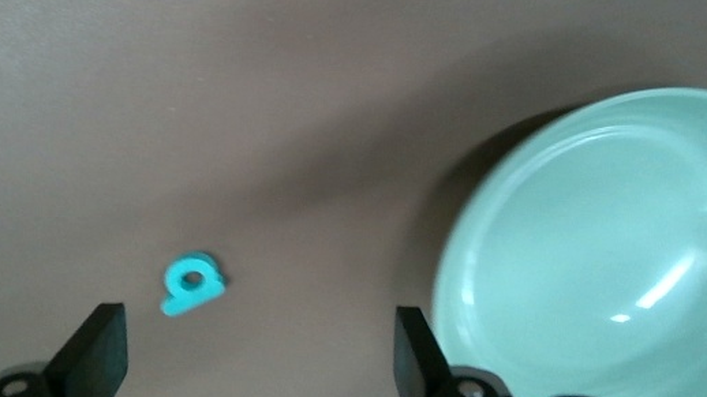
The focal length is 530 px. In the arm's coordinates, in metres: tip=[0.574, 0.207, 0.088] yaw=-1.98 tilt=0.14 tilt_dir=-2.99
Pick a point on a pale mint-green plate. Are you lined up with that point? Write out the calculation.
Pale mint-green plate: at (586, 276)
Spot straight below the gripper: (260, 211)
Gap right in the picture ~ 0.168 m
Gap up in the picture ~ -0.043 m
Picture right, in the arm's axes = (cos(yaw), sin(yaw)) = (cos(-1.98), sin(-1.98)) = (-0.398, -0.917)
Picture up, in the arm's axes = (-sin(yaw), cos(yaw)) = (0.917, -0.398)
Move = gap right * picture right + gap up * picture up = 0.168 * (-0.398, -0.917) + (-0.043) * (0.917, -0.398) = (-0.106, -0.137) m
Goal = tip + move = (0.574, 0.207) + (-0.106, -0.137) = (0.468, 0.070) m
Distance to move = sqrt((-0.106)**2 + (-0.137)**2) = 0.173 m
Lined up (within 0.02 m)? 0.173 >= 0.02, so no
